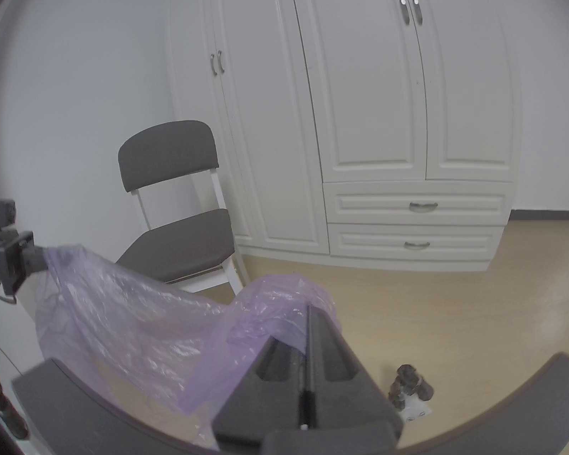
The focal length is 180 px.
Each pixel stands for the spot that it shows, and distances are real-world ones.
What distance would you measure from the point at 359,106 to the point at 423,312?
79.3 cm

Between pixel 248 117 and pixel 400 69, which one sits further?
pixel 248 117

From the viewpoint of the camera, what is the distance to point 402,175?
569 millimetres

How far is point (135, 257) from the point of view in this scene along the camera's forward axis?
18.03 inches

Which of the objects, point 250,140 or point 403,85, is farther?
point 250,140

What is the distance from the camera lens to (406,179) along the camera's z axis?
0.569m

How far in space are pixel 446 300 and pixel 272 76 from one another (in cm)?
113.3

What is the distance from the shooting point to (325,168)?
0.686 m

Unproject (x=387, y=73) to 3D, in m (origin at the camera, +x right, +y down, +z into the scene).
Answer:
(0.325, -0.500, 0.422)

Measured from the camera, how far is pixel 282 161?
0.751 m

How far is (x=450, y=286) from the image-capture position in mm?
601

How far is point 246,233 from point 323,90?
0.817 meters

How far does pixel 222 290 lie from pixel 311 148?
809 mm

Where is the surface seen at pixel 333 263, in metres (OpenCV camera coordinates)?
(0.250, 0.189, 0.929)

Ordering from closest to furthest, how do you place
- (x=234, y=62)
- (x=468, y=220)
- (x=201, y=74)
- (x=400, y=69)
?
(x=400, y=69)
(x=468, y=220)
(x=234, y=62)
(x=201, y=74)

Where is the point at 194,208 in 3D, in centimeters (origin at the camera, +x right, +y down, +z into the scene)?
(-67.6, -13.4, 131.7)

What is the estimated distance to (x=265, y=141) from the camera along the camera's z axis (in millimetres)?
736

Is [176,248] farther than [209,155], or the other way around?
[209,155]

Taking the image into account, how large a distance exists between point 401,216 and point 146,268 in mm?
843

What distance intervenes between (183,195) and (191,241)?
35.76 inches

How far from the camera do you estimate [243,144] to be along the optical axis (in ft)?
2.588

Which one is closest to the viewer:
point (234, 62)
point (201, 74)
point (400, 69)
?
point (400, 69)

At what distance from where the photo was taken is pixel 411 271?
0.749 meters
